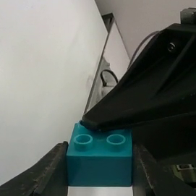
<question>How far is the cyan lego seen at (99, 158) from where the picture was taken? Answer in centimeters.</question>
<answer>12.8 centimeters</answer>
<question>What distance is pixel (152, 116) from the camera at? Answer in centimeters.</question>
<answer>14.0 centimeters</answer>
<question>how far away is pixel (14, 110) from the camera in this shot
Answer in centimeters.</question>
<answer>41.3 centimeters</answer>
<question>Pixel (11, 45) — depth? Answer in centimeters.</question>
<answer>43.7 centimeters</answer>
<question>is the camera less than 40 centimeters away from pixel (51, 46)
(Y/N)</question>
<answer>N</answer>
<question>Estimate the true distance between the cyan lego seen at (99, 158) and pixel (11, 45). Answer in centimeters.</question>
<answer>35.1 centimeters</answer>
<question>From this vantage point, how far off is pixel (188, 12)? Answer in centimeters.</question>
<answer>17.0 centimeters</answer>
<question>please estimate depth for pixel (25, 152)
Answer in centimeters.</question>
<answer>41.6 centimeters</answer>
